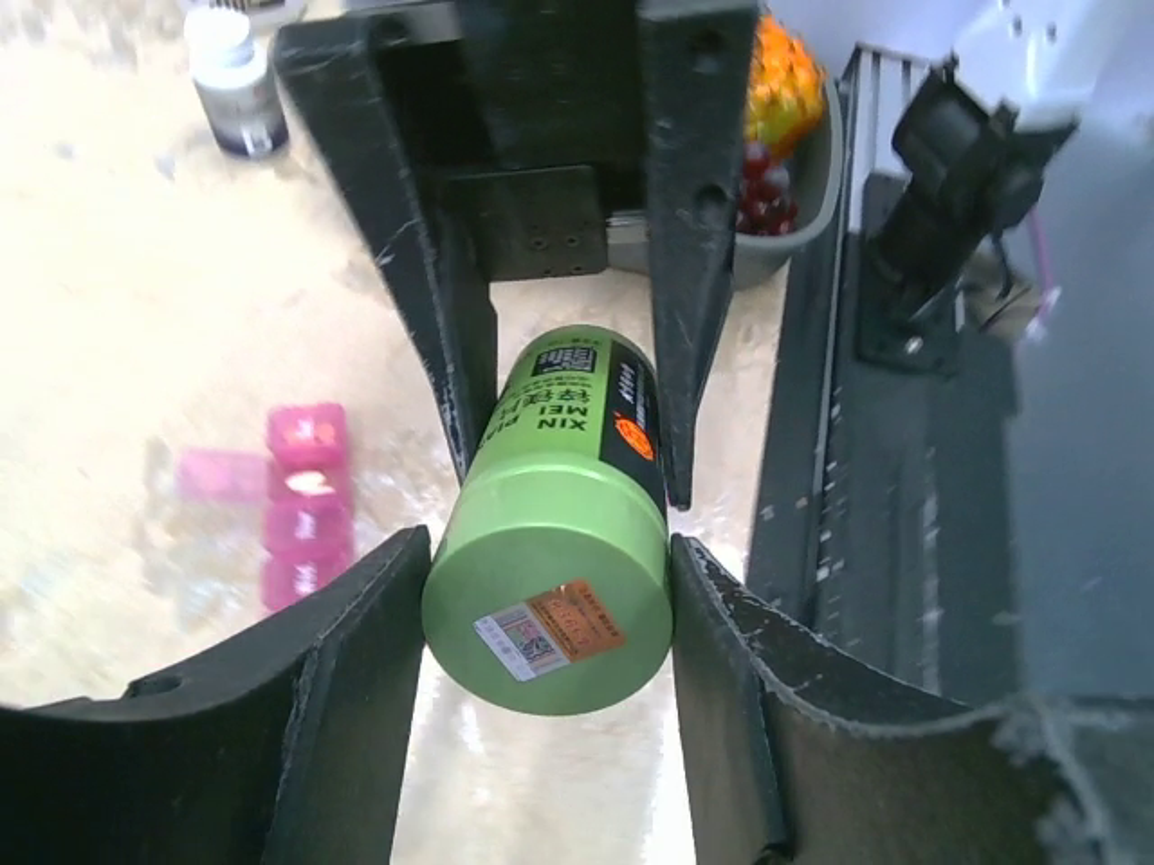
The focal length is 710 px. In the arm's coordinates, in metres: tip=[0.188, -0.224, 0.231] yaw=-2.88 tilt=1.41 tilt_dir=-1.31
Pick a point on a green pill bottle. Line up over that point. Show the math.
Green pill bottle: pixel (547, 613)
Where the gripper would land: (549, 554)
Offset right in the image ≈ 0.000 m
Offset up in the image ≈ -0.016 m
Image right, in the arm's axes = (cos(yaw), sin(yaw)) = (cos(-2.88), sin(-2.88)) = (-0.966, -0.259)
Image up, in the arm's axes = (-sin(yaw), cos(yaw)) = (0.259, -0.966)
Move = offset right · image right + offset up · image up = 0.000 · (-0.966, -0.259) + (-0.016) · (0.259, -0.966) = (-0.004, 0.015) m
New position = tip + move = (0.188, -0.224) + (-0.004, 0.015) = (0.184, -0.209) m
Distance to move = √((-0.004)² + 0.015²) = 0.016 m
Lined up already (within 0.02 m)? 0.016 < 0.02, so yes
